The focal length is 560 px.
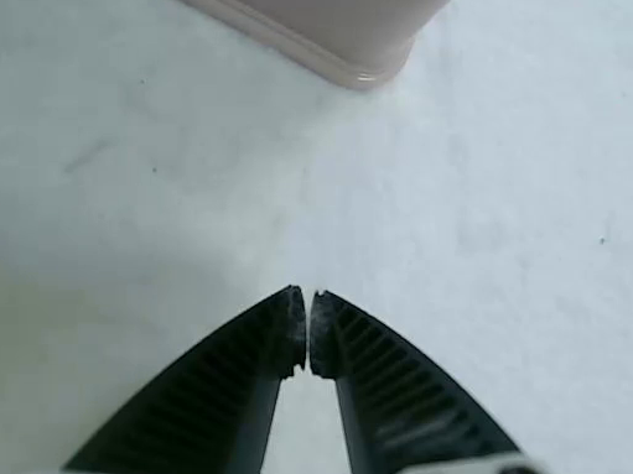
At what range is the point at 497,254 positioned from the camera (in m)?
0.183

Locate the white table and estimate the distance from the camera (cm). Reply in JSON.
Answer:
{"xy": [534, 171], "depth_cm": 19.4}

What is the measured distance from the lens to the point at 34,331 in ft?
0.469

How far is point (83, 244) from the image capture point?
0.493 feet

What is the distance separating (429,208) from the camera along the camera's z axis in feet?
0.590

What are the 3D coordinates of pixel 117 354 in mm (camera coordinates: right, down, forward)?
(-51, 30, 147)

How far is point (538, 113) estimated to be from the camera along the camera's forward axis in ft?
0.659

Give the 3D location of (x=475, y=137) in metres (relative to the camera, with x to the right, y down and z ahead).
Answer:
(0.055, -0.034, 0.191)

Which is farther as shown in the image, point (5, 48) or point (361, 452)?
point (5, 48)

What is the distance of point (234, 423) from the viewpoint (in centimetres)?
9.2

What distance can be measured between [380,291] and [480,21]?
109 millimetres

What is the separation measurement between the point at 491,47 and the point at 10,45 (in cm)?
15.4

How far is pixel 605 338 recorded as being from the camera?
0.187 m

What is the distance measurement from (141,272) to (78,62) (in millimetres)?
62

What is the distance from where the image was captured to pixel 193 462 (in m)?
0.084

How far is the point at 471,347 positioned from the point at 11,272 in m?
0.131

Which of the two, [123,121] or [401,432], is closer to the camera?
[401,432]

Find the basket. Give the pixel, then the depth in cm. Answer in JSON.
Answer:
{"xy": [312, 11], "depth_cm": 16.7}
